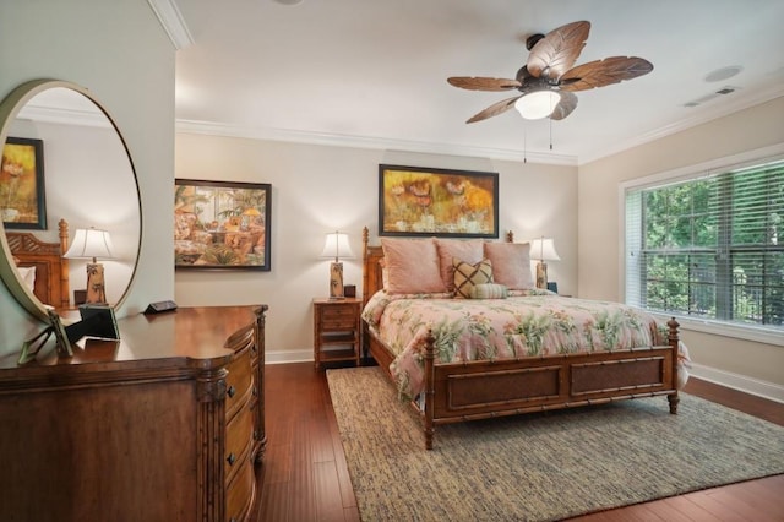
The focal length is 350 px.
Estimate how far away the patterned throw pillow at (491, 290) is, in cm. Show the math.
Opposite edges: (470, 291), (508, 291)
Real size ~ 35.3 cm
Apparent size = 508 - 470 = 38 px
Depth = focal length * real size / apparent size = 350 * 35.3 / 38 = 325.1 cm
